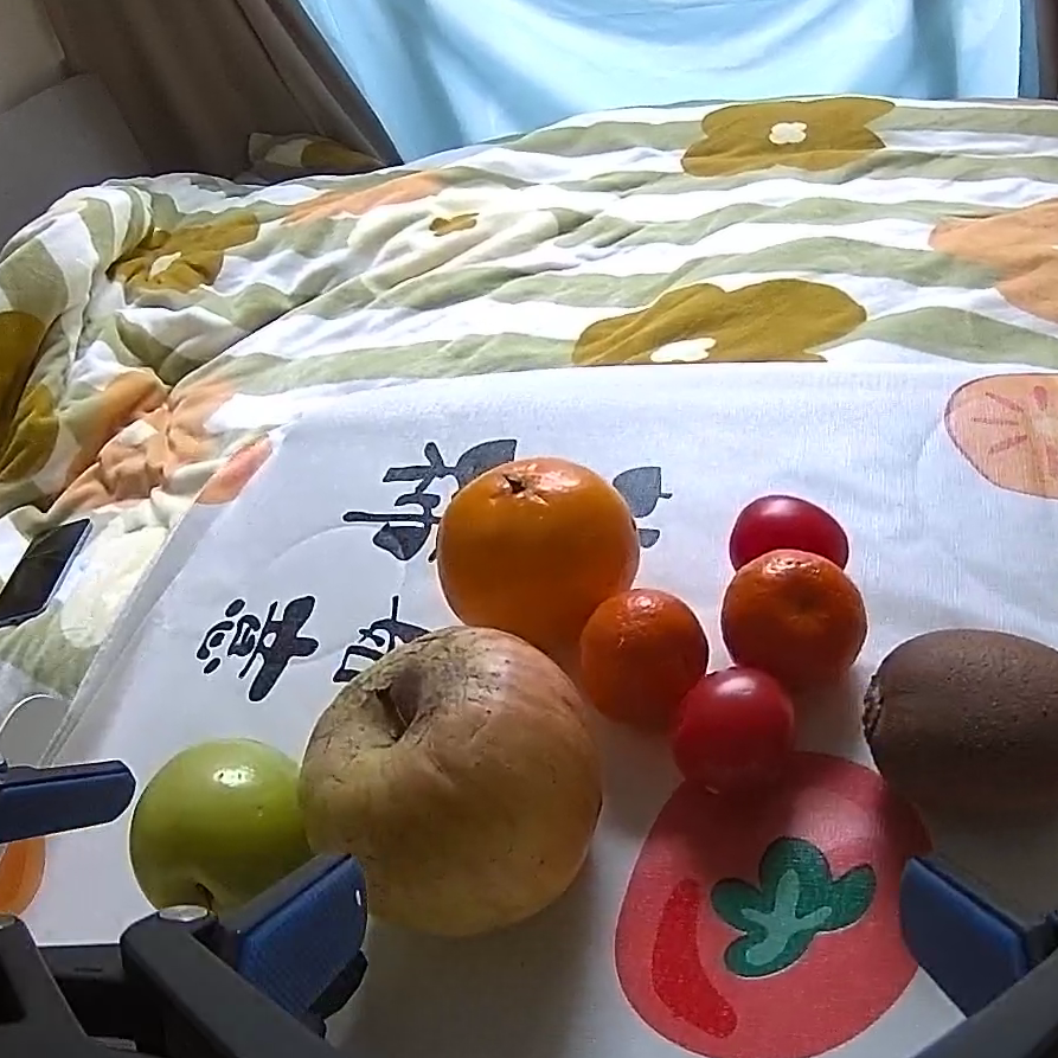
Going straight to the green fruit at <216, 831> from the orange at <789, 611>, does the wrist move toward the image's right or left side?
left
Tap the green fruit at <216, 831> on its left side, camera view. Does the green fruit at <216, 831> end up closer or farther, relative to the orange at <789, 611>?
closer
